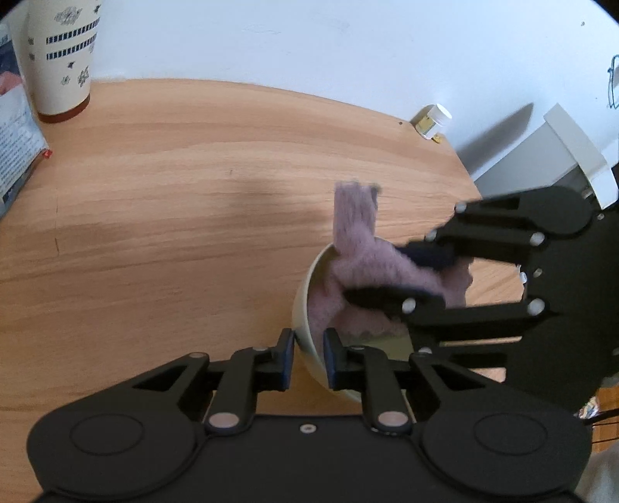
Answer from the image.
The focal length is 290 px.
Looking at this photo, what's the depth of the spot at (539, 355)?
1: 4 centimetres
2: 8 centimetres
2: 8 centimetres
quick check: the spot at (203, 44) or the spot at (73, 242) closer to cam?
1: the spot at (73, 242)
2: the spot at (203, 44)
1: the spot at (73, 242)
Between the spot at (369, 417) and the spot at (494, 117), how much farther out is the latter?
1: 12 centimetres
2: 23 centimetres
3: 43 centimetres
3: 43 centimetres
